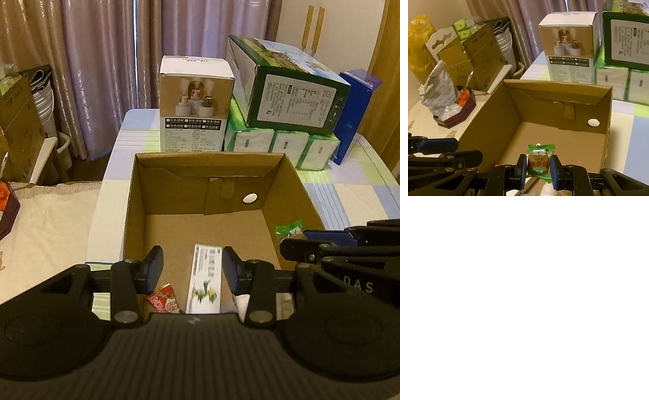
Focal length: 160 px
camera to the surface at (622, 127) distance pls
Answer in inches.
about 12.8 inches
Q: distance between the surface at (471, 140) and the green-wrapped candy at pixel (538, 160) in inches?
about 6.8 inches
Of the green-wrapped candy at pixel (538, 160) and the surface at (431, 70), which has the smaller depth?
the green-wrapped candy at pixel (538, 160)
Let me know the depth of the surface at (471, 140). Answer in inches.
about 10.6 inches
